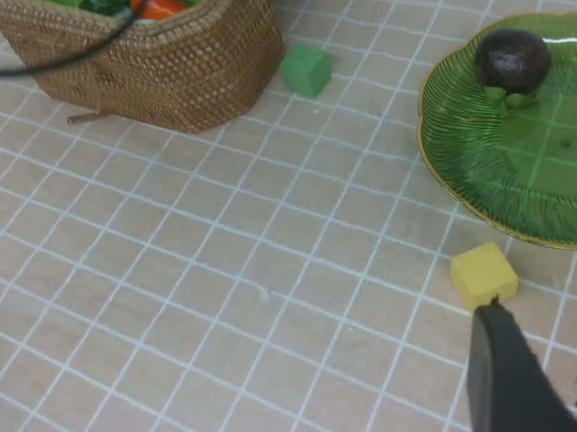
[request] To shrink the gap between the mangosteen and the carrot, which way in the picture should the mangosteen be slid, left or right?
[reply] left
[request] A pointer held at the mangosteen should indicate the carrot. Which way in the image does it aim horizontally, right or left?
[reply] left
